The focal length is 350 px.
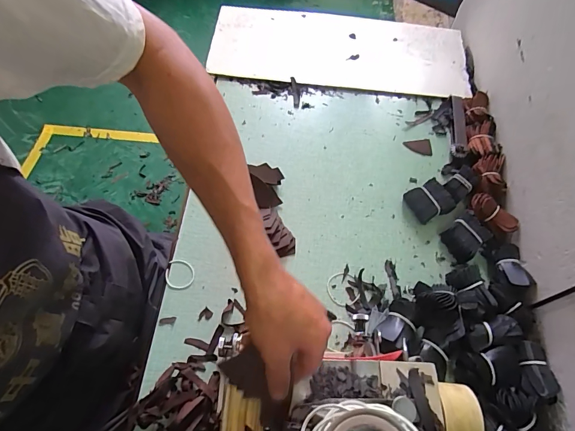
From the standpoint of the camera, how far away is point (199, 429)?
1.426ft

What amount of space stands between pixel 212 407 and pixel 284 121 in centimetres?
49.0

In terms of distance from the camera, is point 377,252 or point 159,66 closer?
point 159,66

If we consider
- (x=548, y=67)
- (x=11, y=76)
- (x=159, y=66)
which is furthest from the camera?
(x=548, y=67)

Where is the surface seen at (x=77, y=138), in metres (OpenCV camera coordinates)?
(-0.942, -0.345, 1.585)

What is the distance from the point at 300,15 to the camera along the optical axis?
80.0 cm

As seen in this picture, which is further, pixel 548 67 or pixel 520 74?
pixel 520 74

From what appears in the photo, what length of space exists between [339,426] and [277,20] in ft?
2.722

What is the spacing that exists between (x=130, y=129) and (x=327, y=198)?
4.471 feet

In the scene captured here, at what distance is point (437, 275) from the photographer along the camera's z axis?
22.25 inches

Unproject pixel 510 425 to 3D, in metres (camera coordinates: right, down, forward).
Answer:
(0.275, 0.259, 0.436)

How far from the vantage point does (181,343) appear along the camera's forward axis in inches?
19.45

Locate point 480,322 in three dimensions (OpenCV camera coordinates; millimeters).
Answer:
(275, 152, 503)

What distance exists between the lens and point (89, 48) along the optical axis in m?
0.254

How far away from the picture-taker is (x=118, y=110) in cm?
162.9

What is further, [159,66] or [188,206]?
[188,206]

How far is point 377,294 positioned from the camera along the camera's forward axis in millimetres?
540

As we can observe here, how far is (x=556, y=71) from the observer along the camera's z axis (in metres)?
0.526

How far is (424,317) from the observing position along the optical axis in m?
0.494

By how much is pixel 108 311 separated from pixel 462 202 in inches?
22.39

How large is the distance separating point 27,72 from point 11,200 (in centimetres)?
9.9

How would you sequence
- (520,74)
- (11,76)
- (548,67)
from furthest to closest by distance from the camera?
1. (520,74)
2. (548,67)
3. (11,76)

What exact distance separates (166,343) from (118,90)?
146.6 centimetres
